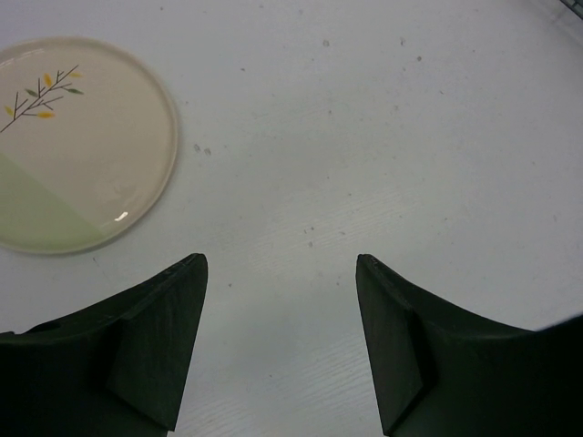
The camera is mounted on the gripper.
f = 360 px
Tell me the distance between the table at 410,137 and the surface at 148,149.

around 26.7 centimetres

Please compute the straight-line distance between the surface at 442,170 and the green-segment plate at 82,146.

around 35.8 centimetres

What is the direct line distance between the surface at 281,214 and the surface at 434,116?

around 20.0 centimetres

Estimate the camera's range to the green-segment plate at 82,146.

around 33.0 centimetres

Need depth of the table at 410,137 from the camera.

around 37.7 centimetres

